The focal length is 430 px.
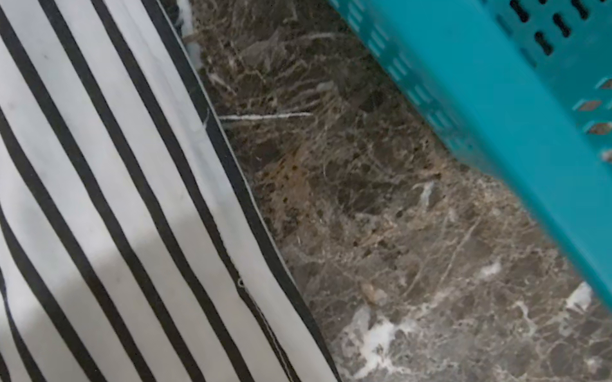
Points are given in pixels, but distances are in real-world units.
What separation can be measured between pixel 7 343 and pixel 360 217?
0.154 meters

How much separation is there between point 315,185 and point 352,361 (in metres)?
0.071

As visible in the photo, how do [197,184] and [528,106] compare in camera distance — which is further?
[197,184]

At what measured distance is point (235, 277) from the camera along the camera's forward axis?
0.569 ft

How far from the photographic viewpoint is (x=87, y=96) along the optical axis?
0.170m

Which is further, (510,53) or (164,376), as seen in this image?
(164,376)

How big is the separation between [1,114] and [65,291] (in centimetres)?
6.9

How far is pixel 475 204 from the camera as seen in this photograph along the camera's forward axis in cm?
18.5

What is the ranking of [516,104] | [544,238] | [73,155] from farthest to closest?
[544,238] → [73,155] → [516,104]

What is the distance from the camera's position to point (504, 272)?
0.610 feet

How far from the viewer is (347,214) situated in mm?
180

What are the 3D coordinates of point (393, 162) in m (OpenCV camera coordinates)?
(0.034, -0.009, 0.182)

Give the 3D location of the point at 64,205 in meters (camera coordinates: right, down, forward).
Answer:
(-0.097, 0.006, 0.167)

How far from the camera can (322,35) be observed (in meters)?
0.181

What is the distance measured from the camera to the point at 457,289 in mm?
184

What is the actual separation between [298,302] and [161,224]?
6.3 cm

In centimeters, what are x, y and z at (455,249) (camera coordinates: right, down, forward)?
(6.1, 2.4, 18.4)

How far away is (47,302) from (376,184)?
142 millimetres

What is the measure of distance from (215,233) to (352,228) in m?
0.056

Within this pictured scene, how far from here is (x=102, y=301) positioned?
0.167 m

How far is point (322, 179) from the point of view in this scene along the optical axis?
0.179m

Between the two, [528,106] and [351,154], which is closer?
[528,106]

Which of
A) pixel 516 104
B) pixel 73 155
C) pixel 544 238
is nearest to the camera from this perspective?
pixel 516 104
